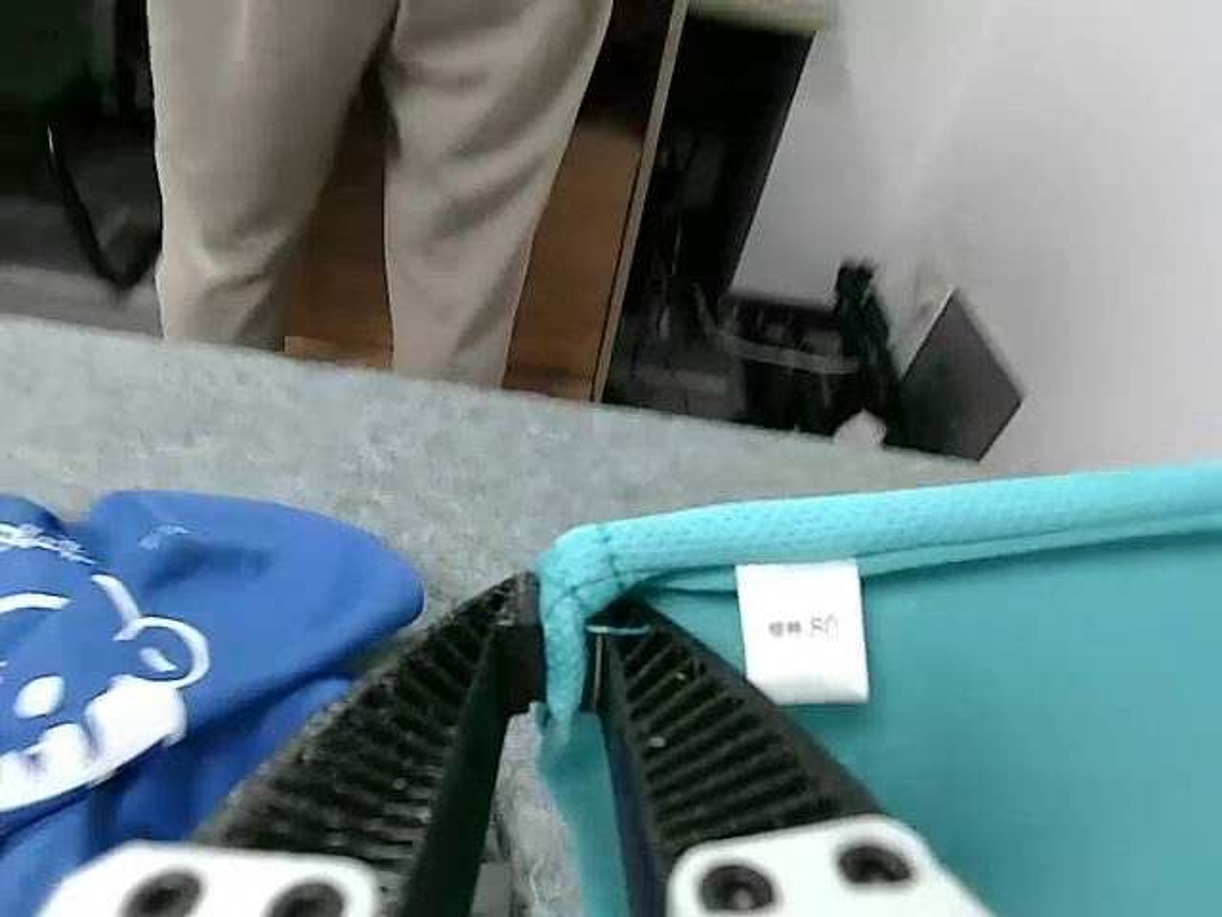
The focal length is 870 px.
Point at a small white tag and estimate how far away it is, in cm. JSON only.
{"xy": [802, 627], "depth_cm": 12.9}
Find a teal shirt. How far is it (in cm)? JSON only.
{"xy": [955, 725], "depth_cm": 14.3}
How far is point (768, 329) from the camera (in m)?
1.544
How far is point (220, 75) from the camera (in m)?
0.682
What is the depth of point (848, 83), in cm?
134.6
